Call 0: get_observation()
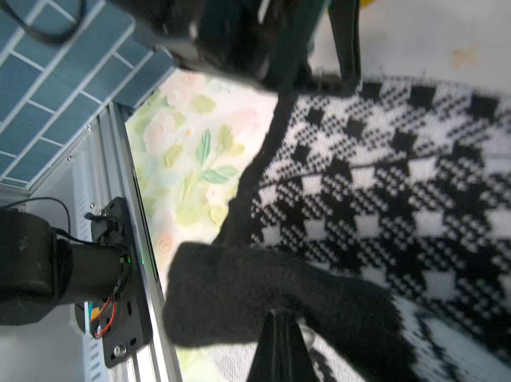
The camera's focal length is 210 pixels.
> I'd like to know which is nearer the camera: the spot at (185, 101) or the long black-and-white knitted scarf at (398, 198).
It looks like the long black-and-white knitted scarf at (398, 198) is nearer.
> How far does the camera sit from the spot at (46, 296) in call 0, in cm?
Depth: 20.9 cm.
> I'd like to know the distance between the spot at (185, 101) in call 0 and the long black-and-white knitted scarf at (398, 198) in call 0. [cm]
Straight line: 30.2 cm.
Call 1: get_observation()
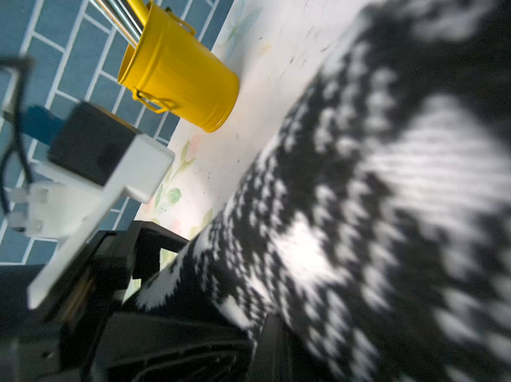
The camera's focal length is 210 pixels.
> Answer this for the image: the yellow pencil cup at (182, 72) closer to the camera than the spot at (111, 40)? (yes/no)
Yes.
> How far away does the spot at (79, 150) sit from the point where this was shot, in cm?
Close to 11.0 cm.
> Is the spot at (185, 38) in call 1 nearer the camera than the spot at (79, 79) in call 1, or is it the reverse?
Pretty sure it's the spot at (185, 38) in call 1.
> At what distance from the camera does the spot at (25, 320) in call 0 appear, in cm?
Approximately 21.2 cm.
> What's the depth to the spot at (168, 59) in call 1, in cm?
24.8 cm or so.
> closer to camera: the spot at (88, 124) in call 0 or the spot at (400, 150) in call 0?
Going with the spot at (400, 150) in call 0.
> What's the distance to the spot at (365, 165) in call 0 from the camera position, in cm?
About 17.2 cm.
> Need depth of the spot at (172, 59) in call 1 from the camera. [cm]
It's 25.0 cm away.
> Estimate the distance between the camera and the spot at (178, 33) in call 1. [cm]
Approximately 25.3 cm.
